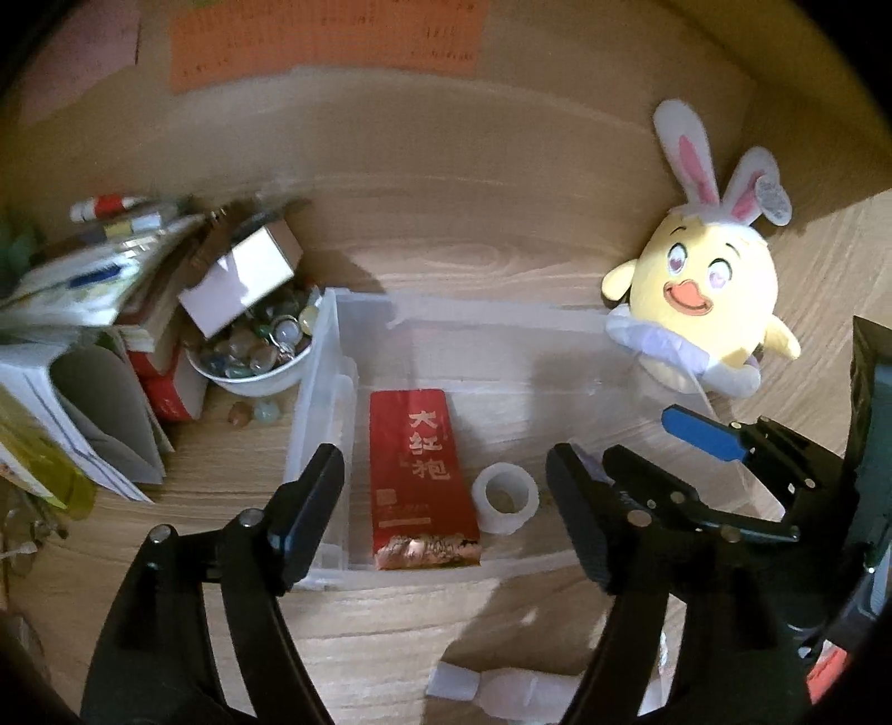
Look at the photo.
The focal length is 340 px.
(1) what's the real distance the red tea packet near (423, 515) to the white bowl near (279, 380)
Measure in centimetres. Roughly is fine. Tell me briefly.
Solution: 12 cm
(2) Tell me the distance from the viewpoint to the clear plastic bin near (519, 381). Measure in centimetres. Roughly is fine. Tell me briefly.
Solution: 27 cm from the camera.
